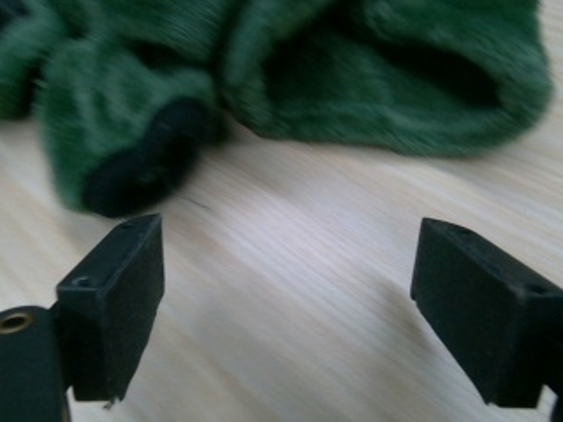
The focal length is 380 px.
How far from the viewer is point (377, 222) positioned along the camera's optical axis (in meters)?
0.128

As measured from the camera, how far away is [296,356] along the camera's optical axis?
0.356 ft

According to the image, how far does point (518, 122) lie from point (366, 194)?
0.052 m

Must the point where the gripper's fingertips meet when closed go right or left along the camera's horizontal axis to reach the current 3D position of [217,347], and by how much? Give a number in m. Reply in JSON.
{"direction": "left", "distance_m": 0.018}

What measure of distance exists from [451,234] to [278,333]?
0.181ft

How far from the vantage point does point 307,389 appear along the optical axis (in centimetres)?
10.4

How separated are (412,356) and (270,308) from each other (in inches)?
1.63

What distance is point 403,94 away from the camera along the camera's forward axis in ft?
0.465

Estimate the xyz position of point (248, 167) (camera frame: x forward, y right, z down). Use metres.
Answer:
(0.140, -0.012, -0.016)

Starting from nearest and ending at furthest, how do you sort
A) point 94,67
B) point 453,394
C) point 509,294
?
1. point 509,294
2. point 453,394
3. point 94,67

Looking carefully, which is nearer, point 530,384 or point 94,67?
point 530,384

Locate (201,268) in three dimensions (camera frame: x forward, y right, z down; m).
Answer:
(0.121, -0.026, 0.018)

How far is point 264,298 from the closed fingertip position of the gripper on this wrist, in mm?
21

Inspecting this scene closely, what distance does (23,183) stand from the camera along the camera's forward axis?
0.139 meters

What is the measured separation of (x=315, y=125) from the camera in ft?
0.469

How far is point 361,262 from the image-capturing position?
0.121m

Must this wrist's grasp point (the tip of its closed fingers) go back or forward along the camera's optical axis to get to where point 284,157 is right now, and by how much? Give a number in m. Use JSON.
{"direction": "forward", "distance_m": 0.029}

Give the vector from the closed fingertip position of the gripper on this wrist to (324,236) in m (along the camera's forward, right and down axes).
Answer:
(0.013, 0.014, 0.002)

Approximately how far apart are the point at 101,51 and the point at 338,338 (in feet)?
0.401

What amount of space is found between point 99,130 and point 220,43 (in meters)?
0.050

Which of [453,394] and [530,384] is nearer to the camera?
[530,384]

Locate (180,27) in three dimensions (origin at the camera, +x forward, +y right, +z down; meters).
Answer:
(0.121, -0.033, -0.060)

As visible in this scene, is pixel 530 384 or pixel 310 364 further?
pixel 310 364

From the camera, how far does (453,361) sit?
0.107 metres

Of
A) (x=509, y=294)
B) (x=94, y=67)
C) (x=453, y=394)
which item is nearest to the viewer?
(x=509, y=294)

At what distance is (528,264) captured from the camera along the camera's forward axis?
12.0 centimetres

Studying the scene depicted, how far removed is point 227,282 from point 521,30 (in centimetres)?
11.5
